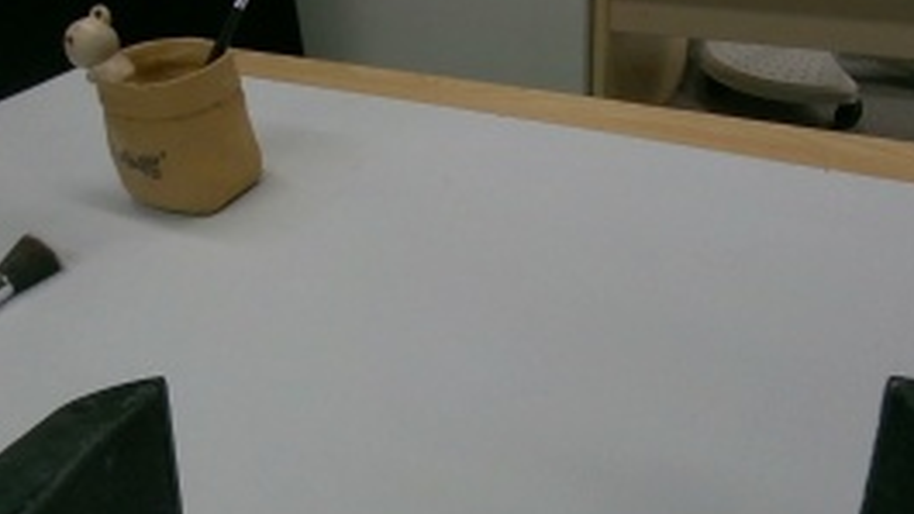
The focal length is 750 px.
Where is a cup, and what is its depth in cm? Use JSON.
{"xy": [184, 129], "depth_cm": 39.3}
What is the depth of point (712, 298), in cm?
32.7
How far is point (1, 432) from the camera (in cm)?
30.1
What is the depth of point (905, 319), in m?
0.304
